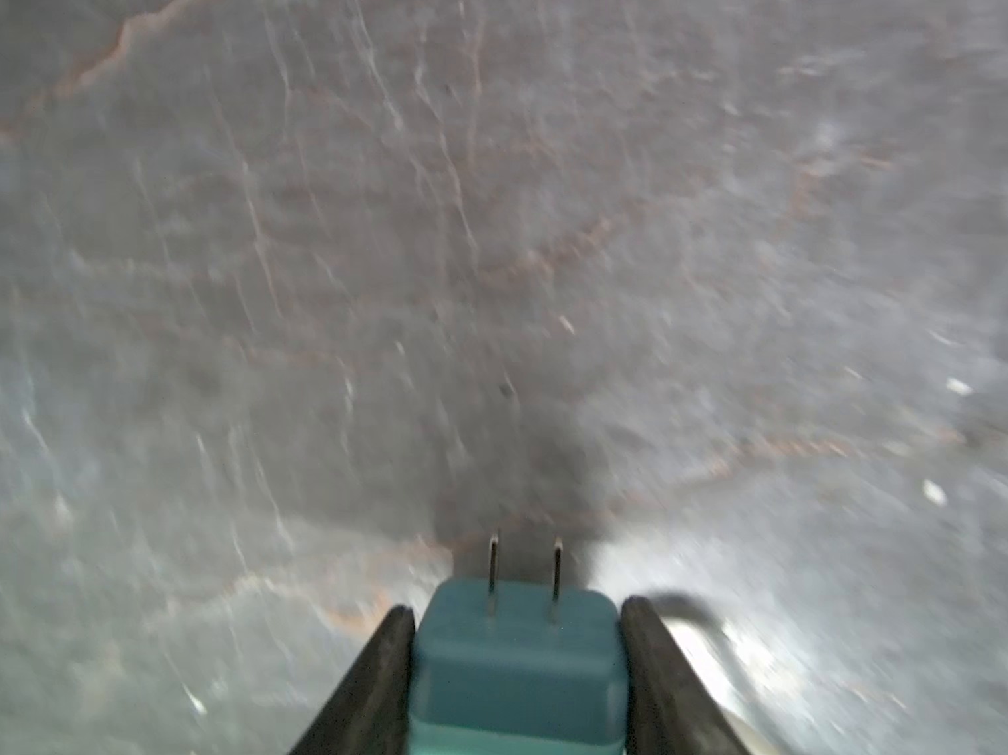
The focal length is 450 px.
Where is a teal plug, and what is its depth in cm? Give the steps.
Position in the image: (517, 685)
Edge pixels: (413, 665), (627, 672)
Size in the image = √((627 − 413)² + (672 − 665)²) = 214 px
Physical size ≈ 3.6 cm
Distance from the camera = focal length × physical size ÷ size in the image = 450 × 3.6 ÷ 214 = 7.6 cm
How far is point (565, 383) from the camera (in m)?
0.10
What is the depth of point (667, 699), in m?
0.07
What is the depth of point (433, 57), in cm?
9.4
